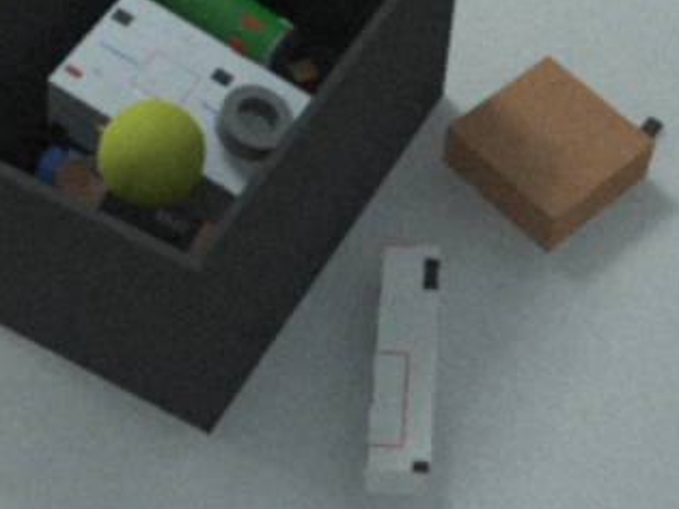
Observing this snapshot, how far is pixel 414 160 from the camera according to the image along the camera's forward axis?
4.291 ft

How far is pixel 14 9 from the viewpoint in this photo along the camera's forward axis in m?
1.146

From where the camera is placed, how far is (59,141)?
4.281 ft

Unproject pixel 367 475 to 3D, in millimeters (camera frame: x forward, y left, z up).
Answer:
(1116, -20, -157)

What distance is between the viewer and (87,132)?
3.783 ft

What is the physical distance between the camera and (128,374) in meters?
1.153

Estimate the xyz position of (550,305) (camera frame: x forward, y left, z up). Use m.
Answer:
(1.231, -0.167, -0.040)

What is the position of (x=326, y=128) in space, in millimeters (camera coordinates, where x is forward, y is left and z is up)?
(1091, 9, 88)

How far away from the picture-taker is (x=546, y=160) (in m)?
1.252

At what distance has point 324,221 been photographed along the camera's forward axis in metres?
1.187

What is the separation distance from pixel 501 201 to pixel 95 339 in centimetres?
35.1

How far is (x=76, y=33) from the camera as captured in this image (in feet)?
4.094

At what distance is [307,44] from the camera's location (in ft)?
4.504

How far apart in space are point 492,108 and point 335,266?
0.186 meters
